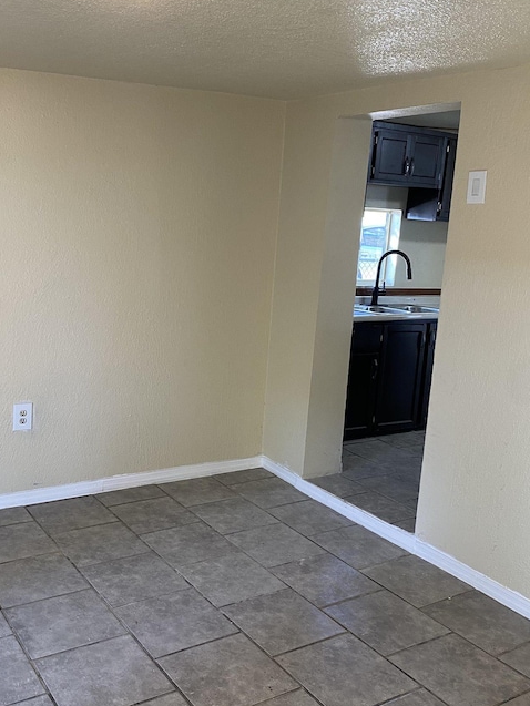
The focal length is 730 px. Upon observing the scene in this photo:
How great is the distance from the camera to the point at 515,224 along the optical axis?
2746 mm

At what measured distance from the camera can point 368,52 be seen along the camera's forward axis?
2564 mm

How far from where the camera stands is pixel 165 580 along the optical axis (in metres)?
2.87

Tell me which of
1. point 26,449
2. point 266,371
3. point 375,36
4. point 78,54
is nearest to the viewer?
point 375,36

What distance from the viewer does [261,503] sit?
370 cm

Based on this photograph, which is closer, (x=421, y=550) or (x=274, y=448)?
(x=421, y=550)

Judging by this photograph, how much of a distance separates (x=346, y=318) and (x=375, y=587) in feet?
4.85

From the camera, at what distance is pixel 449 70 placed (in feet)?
9.28

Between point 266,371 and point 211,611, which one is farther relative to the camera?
point 266,371

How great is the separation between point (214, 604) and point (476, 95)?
2191 mm

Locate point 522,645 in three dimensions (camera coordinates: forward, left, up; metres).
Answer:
(2.59, -0.90, -1.02)

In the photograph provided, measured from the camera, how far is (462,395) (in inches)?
118

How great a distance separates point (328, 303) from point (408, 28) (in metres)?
1.75

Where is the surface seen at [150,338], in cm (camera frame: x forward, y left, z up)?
(369, 59, 7)

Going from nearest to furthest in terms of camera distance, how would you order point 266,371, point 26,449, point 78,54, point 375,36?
point 375,36
point 78,54
point 26,449
point 266,371

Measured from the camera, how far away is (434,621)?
2.71m

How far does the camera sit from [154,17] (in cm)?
215

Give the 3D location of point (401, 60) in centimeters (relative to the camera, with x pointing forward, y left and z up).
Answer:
(268, -50, 108)

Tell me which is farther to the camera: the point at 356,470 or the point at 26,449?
the point at 356,470

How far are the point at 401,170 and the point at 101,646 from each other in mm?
3482

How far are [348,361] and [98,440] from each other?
1.39 metres

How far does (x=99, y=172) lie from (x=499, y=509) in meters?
2.30

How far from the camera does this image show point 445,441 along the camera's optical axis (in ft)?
10.1
